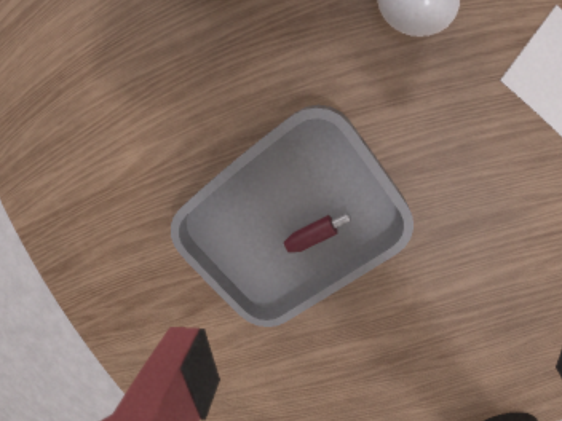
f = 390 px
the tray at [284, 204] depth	23.3 cm
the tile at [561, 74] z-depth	17.7 cm
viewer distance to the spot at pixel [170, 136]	23.1 cm
